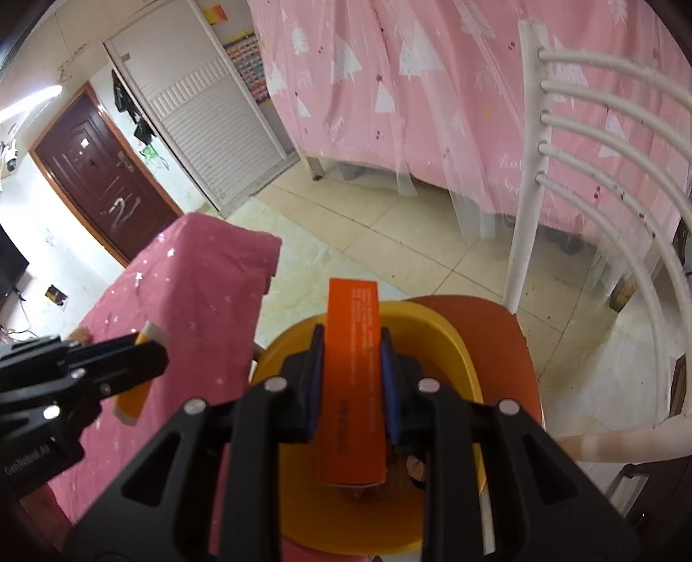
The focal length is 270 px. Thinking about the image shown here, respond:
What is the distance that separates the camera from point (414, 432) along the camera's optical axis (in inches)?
2.58

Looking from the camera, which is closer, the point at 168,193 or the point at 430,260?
the point at 430,260

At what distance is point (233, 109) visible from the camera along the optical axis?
5.470 feet

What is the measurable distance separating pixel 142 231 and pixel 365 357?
9.737 ft

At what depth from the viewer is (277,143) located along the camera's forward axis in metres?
2.042

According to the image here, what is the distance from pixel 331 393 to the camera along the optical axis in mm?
91

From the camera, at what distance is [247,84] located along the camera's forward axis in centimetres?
164.9

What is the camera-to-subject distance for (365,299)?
121mm

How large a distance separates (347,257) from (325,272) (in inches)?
4.73

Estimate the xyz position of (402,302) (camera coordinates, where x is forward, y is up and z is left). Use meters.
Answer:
(0.238, -0.027, -0.047)

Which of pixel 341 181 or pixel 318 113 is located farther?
pixel 341 181

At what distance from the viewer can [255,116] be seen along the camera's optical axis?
1.816m

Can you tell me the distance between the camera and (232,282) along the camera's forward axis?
0.286 metres

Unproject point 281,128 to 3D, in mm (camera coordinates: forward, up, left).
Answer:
(2024, 1255, 605)

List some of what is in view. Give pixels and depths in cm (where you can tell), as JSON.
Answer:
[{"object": "spool", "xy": [132, 405]}, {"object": "orange chair seat", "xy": [489, 320], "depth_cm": 38.5}, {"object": "orange box", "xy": [353, 376], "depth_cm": 9.6}]

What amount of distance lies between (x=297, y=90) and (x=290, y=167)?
100.6 cm

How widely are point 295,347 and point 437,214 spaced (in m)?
1.091

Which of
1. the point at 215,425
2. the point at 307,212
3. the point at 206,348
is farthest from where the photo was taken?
the point at 307,212
